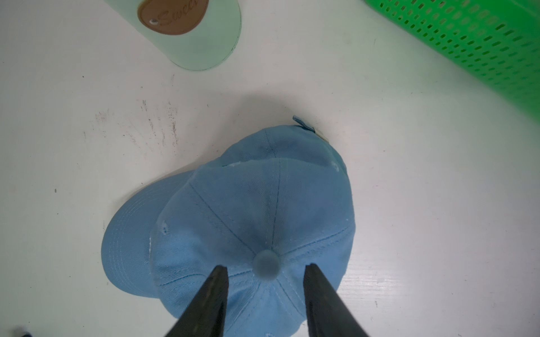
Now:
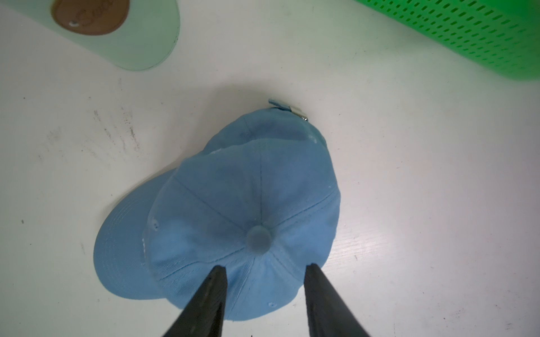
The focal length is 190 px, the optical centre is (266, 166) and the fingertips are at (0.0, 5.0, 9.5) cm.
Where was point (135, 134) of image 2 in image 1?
[176, 129]
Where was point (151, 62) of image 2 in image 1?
[206, 65]
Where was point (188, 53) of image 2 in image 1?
[241, 62]
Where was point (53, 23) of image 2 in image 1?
[136, 18]
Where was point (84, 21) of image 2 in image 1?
[163, 21]
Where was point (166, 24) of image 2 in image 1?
[229, 32]
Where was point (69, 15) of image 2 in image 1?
[152, 14]
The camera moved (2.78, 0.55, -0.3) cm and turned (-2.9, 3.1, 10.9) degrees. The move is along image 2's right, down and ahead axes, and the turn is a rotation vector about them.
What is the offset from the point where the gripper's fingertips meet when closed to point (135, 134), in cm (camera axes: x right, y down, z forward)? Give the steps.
Same point in image 1: (176, 129)
Lens distortion: small
Without the rotation = (176, 129) rotated by (2.9, -3.1, -10.9) degrees = (156, 137)
Disparity in x = 156 - 135 = 21 px
Pixels from centre = 156 - 266 = -110 px
Depth = (focal length × move right - pixels from centre × move ahead) / disparity = (190 × 2.78 - (-110) × (-0.3)) / 21 = (528.2 - 33) / 21 = 495.2 / 21 = 23.6 cm
Right of the camera ≈ -16.4 cm
Down from the camera ≈ -3.8 cm
Offset = (right, down, depth) - fingertips = (-16.4, -3.8, 23.6) - (0.0, 5.0, 9.5) = (-16.4, -8.8, 14.1) cm
Is that point where the fingertips would close? no
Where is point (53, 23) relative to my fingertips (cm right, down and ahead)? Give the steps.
Same point in image 1: (136, 18)
Lens distortion: small, but non-square pixels can throw off triangulation
Estimated depth ≈ 13.7 cm
Right of the camera ≈ -15.5 cm
Down from the camera ≈ -9.7 cm
Offset = (right, down, depth) - fingertips = (-15.5, -9.7, 13.7) - (0.0, 5.0, 9.5) = (-15.5, -14.7, 4.2) cm
Is that point where the fingertips would close? no
